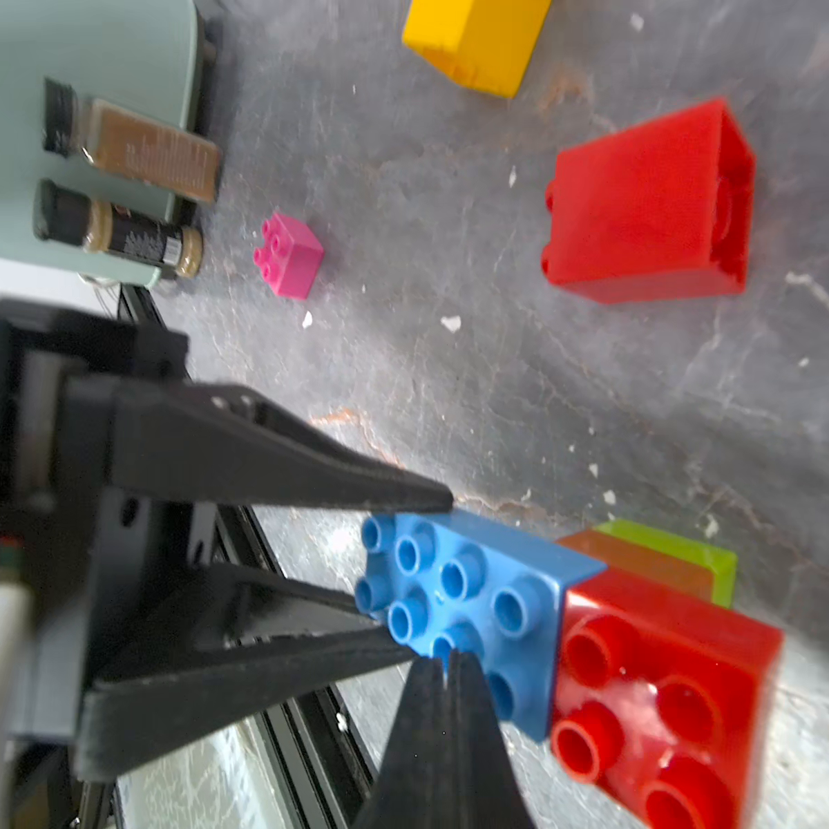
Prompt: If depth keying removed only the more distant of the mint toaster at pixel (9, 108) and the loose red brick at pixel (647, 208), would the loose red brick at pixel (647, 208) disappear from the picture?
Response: No

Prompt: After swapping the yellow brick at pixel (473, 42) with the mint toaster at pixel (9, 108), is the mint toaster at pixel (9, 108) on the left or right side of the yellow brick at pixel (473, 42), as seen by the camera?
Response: Right

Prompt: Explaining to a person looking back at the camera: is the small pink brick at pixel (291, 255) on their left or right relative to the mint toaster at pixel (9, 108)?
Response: Left

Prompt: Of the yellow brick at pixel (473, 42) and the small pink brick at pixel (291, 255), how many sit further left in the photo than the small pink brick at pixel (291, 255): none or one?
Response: None

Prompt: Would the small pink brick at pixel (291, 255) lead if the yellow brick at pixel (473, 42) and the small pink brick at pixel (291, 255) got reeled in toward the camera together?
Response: No

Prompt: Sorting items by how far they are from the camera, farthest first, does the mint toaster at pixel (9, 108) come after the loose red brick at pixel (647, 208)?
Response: No

